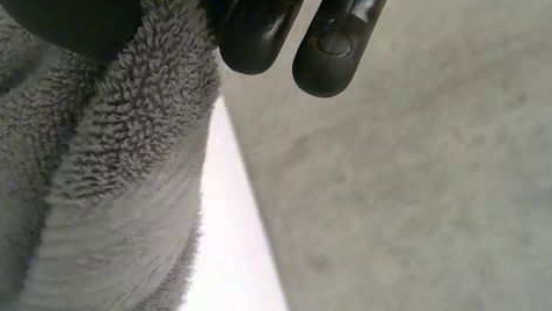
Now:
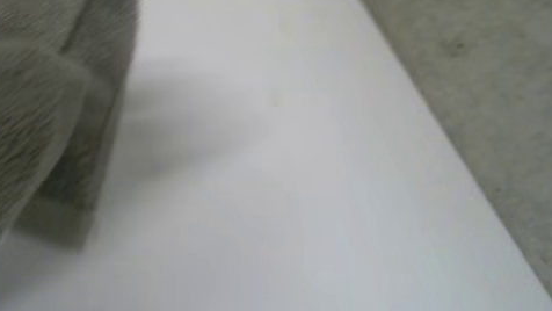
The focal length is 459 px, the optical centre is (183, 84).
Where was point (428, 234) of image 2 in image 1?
out of view
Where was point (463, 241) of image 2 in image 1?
out of view
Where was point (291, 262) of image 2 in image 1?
out of view
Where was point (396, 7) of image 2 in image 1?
[281, 213]
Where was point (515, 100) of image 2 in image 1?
out of view
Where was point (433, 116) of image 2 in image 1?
out of view
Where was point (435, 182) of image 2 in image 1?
out of view
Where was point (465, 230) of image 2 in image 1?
out of view
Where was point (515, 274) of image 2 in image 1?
out of view
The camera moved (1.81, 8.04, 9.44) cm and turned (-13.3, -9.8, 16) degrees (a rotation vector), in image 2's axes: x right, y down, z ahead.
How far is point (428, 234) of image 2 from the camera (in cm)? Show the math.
Same point in image 1: out of view, so can't triangulate
Estimated depth ≈ 45.4 cm
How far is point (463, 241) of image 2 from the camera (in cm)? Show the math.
Same point in image 1: out of view, so can't triangulate
Estimated depth ≈ 49.4 cm
